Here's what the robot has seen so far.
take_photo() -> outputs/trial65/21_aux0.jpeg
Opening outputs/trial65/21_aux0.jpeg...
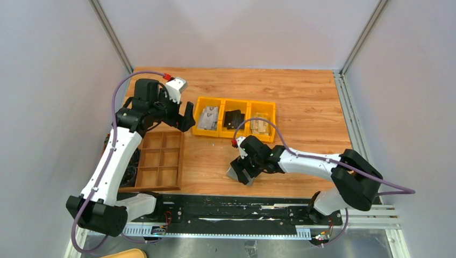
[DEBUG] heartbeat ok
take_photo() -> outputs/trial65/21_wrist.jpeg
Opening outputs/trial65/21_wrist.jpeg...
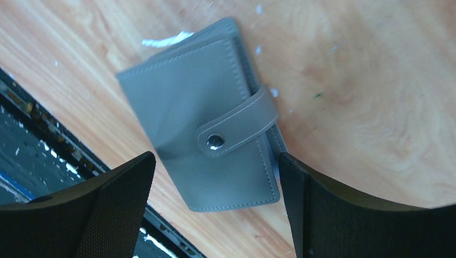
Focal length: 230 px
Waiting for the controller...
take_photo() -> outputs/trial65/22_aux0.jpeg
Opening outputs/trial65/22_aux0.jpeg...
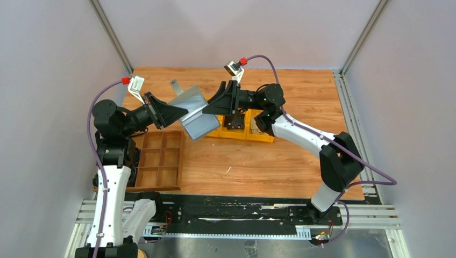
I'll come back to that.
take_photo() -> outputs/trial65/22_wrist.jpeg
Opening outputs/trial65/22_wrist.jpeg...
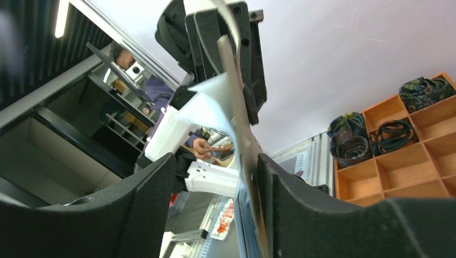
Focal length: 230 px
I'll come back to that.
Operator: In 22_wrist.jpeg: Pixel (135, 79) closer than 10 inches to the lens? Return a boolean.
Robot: false
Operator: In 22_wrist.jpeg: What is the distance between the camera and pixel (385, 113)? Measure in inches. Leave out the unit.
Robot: 22.3
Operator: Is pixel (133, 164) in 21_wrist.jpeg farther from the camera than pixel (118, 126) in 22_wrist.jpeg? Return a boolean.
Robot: false
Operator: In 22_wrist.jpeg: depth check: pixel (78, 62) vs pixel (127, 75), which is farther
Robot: pixel (78, 62)
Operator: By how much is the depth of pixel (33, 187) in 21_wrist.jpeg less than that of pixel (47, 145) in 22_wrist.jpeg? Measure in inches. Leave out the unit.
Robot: 143.3
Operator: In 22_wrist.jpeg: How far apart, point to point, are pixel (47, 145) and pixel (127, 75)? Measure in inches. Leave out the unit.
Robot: 162.1
